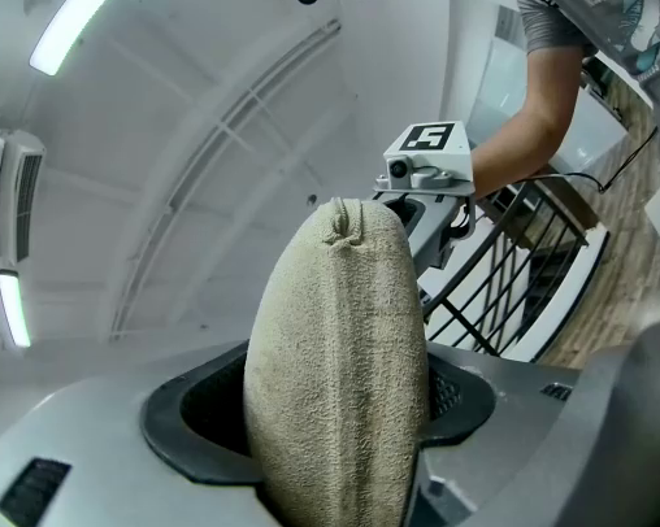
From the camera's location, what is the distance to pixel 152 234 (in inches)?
80.07

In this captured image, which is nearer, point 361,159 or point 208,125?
point 208,125

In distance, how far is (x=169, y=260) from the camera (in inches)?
109.36

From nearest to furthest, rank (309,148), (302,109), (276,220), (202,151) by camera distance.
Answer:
(202,151)
(302,109)
(309,148)
(276,220)

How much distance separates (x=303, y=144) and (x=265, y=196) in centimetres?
117.0

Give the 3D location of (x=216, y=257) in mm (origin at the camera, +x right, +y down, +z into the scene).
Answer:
(-2287, -89, 3594)

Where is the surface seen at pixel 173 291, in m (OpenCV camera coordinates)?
(-3.145, 0.627, 3.303)

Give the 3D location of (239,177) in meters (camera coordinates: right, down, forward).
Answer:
(-1.416, -1.348, 2.714)

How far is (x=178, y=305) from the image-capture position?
367.9 cm

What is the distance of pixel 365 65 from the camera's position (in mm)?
2127

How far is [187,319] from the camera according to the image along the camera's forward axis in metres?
4.198

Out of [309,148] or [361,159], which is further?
[361,159]

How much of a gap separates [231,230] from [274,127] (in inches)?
78.46

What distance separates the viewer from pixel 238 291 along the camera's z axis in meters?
4.931

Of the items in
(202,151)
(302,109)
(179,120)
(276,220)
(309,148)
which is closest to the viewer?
(179,120)

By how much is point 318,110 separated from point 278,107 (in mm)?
782

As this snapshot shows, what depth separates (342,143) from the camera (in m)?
3.599

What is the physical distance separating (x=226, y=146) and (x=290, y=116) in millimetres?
1123

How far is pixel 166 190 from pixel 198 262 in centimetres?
181.2

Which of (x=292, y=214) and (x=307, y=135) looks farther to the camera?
(x=292, y=214)

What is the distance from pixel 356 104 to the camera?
120.16 inches

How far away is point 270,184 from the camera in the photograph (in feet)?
10.711

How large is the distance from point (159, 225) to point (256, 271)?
298.1 cm
